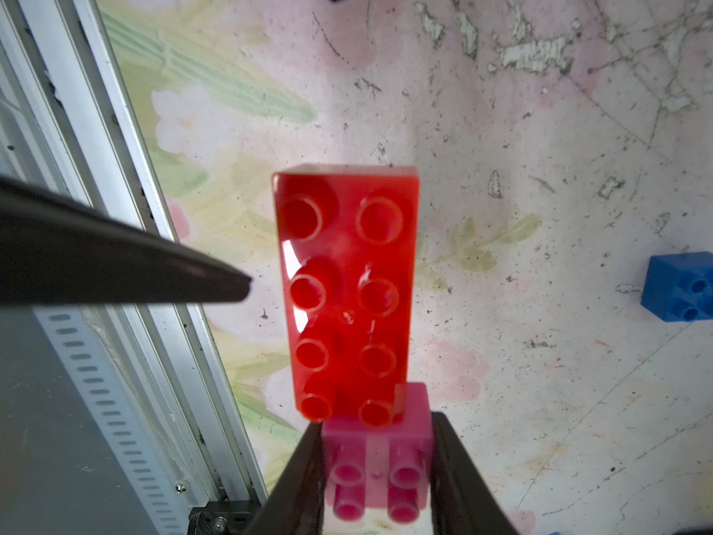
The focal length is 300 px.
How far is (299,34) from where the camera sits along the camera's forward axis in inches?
6.05

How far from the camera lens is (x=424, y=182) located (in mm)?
172

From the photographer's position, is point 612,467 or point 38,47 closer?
point 38,47

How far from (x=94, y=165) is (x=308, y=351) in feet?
0.680

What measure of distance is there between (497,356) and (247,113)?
217 millimetres

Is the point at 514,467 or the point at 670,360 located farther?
the point at 514,467

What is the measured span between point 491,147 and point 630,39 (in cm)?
7.5

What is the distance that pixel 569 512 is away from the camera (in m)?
0.258

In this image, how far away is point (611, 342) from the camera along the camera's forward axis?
7.63 inches

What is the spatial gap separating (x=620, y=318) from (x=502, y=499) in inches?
7.14

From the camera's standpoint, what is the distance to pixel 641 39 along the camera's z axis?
135 millimetres

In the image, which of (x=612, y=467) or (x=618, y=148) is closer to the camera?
(x=618, y=148)

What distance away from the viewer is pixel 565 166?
0.159m

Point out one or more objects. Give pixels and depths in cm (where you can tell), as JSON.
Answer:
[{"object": "red brick", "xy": [347, 287], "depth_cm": 6.9}, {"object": "pink brick", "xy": [413, 407]}]

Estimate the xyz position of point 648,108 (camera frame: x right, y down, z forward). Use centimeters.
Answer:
(15.0, -7.6, 14.4)

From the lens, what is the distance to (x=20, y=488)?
12.89 inches

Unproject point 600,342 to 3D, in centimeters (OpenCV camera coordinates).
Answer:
(16.6, 4.7, 19.5)

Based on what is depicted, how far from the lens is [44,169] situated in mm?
195
